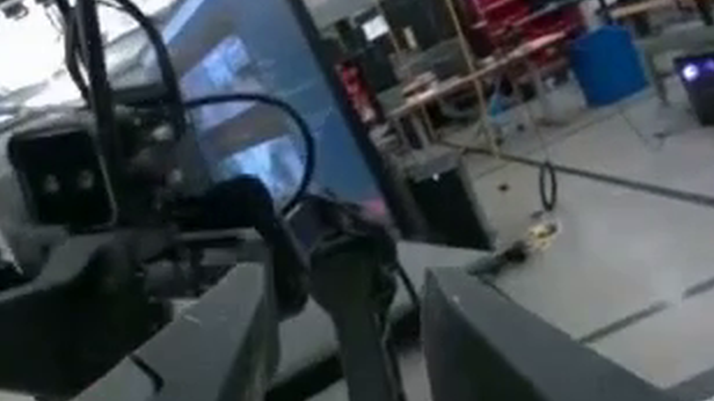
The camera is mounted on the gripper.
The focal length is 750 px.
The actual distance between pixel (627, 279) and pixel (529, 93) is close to 2.4 m.
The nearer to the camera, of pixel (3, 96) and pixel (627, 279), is pixel (627, 279).
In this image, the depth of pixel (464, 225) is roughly 3.9 m.
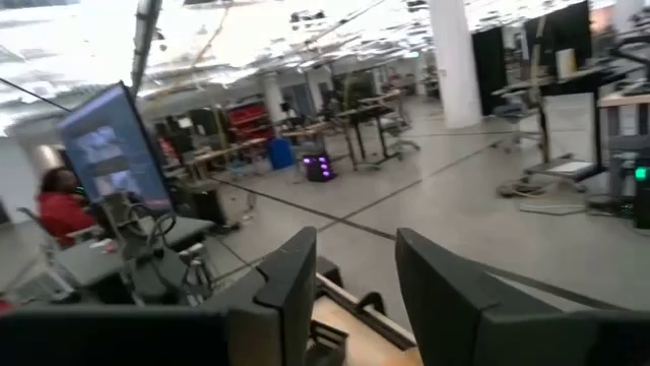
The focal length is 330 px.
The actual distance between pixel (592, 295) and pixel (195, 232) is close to 2.1 m.
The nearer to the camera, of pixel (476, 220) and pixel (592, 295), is pixel (592, 295).
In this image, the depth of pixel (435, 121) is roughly 6.2 m.
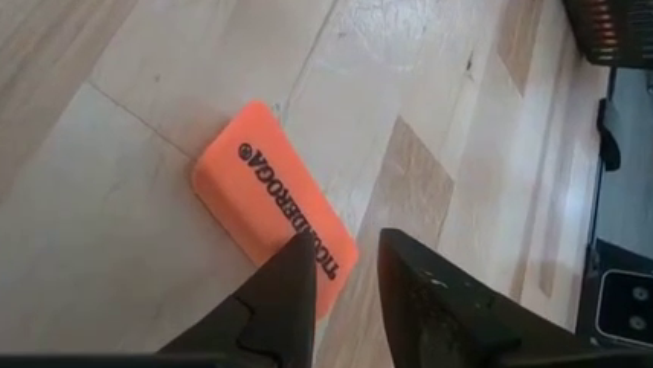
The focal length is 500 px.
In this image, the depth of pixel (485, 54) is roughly 0.2 m.
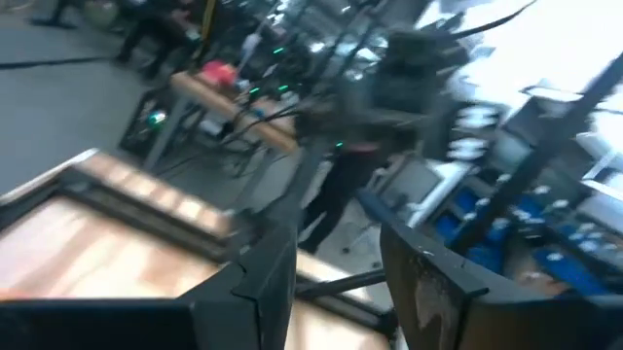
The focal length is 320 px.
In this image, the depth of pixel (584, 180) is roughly 4.7 m.
